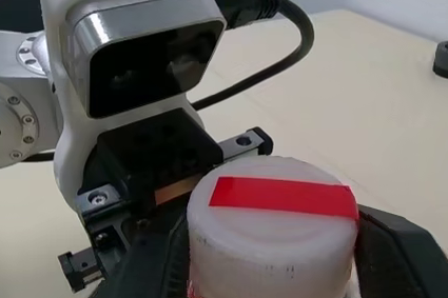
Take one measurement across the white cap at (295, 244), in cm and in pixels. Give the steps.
Real span ≈ 3.5 cm
Edges: (191, 244), (353, 244)
Span in pixels = 353 - 191 = 162 px
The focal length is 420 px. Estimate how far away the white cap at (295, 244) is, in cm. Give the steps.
Distance = focal length * real span / span in pixels = 420 * 3.5 / 162 = 9.1 cm
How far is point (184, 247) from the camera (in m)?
0.088
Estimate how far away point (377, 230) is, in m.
0.083
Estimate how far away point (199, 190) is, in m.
0.103
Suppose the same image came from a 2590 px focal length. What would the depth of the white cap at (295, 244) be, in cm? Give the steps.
Distance = focal length * real span / span in pixels = 2590 * 3.5 / 162 = 56.0 cm
